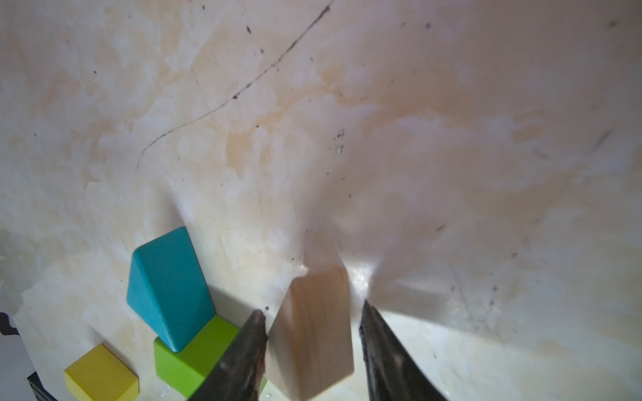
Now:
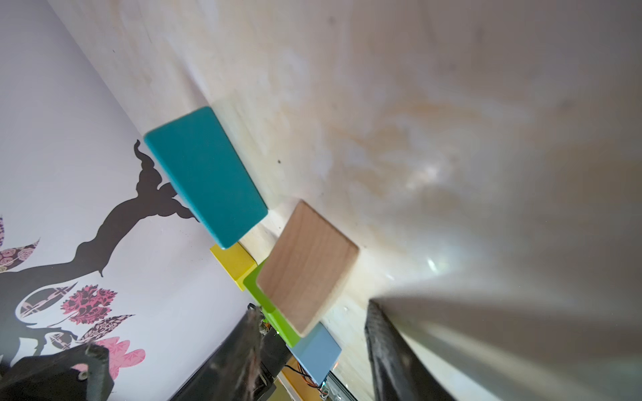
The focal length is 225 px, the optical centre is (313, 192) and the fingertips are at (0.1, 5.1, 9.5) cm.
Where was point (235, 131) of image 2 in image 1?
[208, 249]
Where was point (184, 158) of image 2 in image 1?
[162, 272]
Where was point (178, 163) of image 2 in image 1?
[156, 276]
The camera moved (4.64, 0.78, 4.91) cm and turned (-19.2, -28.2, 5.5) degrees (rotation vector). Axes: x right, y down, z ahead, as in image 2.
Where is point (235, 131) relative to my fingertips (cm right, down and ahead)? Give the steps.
Match in image 1: (208, 249)
Lens distortion: small
With the camera's turn undone = (208, 249) rotated by (19.2, 28.2, -5.5) degrees = (329, 173)
Disparity in x = 329 - 235 = 94 px
Pixels from centre = 329 - 313 = 16 px
Depth = (focal length × move right - pixels from centre × move ahead) / disparity = (225 × 4.64 - 16 × 4.91) / 94 = (1044 - 78.56) / 94 = 965.44 / 94 = 10.3 cm
Right of the camera ≈ -3.5 cm
Down from the camera ≈ -2.6 cm
Offset = (right, down, depth) - fingertips = (-3.5, -2.6, 10.3) - (0.1, 5.1, 9.5) = (-3.6, -7.7, 0.8) cm
Between the fingers? no
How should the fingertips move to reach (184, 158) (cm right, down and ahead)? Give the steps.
Match in image 1: (162, 272)
Lens distortion: small
With the camera's turn undone = (162, 272) rotated by (19.2, 28.2, -5.5) degrees = (298, 193)
Disparity in x = 298 - 184 = 114 px
Pixels from centre = 298 - 313 = -15 px
Depth = (focal length × move right - pixels from centre × move ahead) / disparity = (225 × 4.64 - (-15) × 4.91) / 114 = (1044 - (-73.65)) / 114 = 1117.65 / 114 = 9.8 cm
Right of the camera = (x - centre x) × depth / focal length = (184 - 313) × 9.8 / 225 = -5.6 cm
Down from the camera = (y - centre y) × depth / focal length = (158 - 192) × 9.8 / 225 = -1.5 cm
Offset = (right, down, depth) - fingertips = (-5.6, -1.5, 9.8) - (0.1, 5.1, 9.5) = (-5.7, -6.6, 0.3) cm
Between the fingers? no
